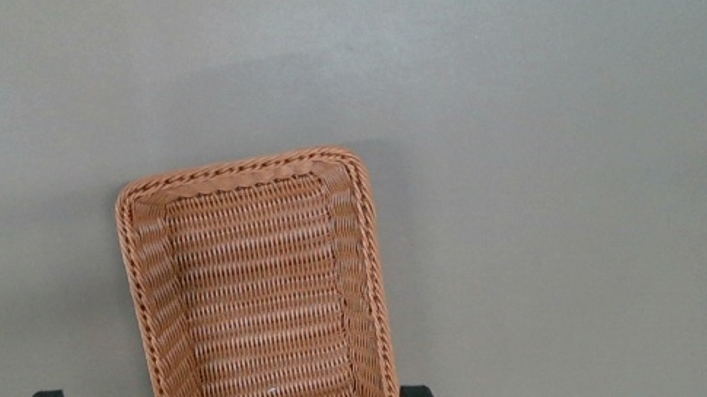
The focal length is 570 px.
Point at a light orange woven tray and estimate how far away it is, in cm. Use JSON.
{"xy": [250, 254], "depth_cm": 60.1}
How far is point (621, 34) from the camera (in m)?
0.570
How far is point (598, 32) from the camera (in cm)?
57.0
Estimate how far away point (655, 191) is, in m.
0.597
